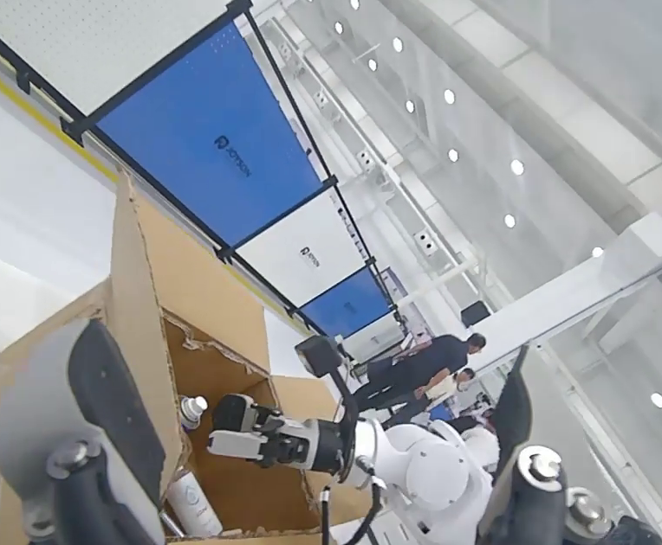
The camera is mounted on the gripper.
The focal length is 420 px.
(1) Please tell me whether the point at 262,189 or the point at 362,278 is farther from the camera.
Solution: point at 362,278
(2) Which one is farther, camera-wise: the point at 54,500 or the point at 230,541?
Solution: point at 230,541
(3) is the point at 135,49 behind the point at 99,273 depth-wise
Solution: yep
(4) Checking: how far is the point at 82,190 from my camera right now? In meters, please. Roughly is fine. Digits only.
Solution: 2.1
(5) how far is it the point at 135,49 to the point at 99,273
In meters, please. Roughly is fine. Digits only.
Solution: 1.2
